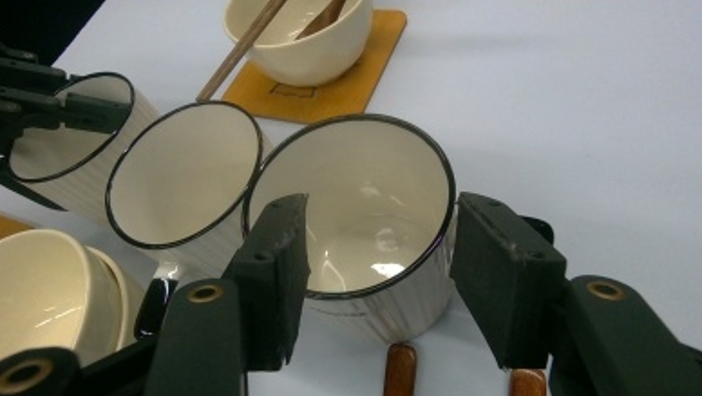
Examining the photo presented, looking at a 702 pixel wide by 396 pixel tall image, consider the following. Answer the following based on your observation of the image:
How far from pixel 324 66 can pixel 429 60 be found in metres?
0.091

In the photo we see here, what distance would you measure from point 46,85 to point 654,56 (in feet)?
1.384

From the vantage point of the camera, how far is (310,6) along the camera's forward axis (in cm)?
35.3

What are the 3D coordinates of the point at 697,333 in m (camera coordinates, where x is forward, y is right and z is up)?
(0.190, 0.166, -0.065)

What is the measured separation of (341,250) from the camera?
249 mm

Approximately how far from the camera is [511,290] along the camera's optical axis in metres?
0.073

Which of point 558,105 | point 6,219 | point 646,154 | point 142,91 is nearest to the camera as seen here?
point 646,154

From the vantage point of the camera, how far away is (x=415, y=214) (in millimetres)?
230

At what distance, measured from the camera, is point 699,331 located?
0.190 meters

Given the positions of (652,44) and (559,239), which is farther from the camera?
(652,44)

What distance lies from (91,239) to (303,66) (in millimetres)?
220

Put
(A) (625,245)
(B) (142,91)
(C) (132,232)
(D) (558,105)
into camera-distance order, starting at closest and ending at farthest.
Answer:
(C) (132,232), (A) (625,245), (D) (558,105), (B) (142,91)

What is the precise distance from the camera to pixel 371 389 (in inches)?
8.31

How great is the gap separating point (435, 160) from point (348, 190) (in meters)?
0.069

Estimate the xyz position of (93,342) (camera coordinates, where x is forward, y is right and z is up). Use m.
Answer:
(0.176, -0.117, -0.066)

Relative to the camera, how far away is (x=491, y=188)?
253 millimetres

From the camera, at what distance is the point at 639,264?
0.690ft

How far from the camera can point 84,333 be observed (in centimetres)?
17.1

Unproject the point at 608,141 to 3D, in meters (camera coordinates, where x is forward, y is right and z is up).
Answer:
(0.250, 0.164, 0.036)

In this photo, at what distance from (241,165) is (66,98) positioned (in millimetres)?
122

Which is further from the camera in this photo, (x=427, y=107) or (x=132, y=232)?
(x=427, y=107)

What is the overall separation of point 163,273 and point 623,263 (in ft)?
0.774

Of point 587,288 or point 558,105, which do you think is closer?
point 587,288
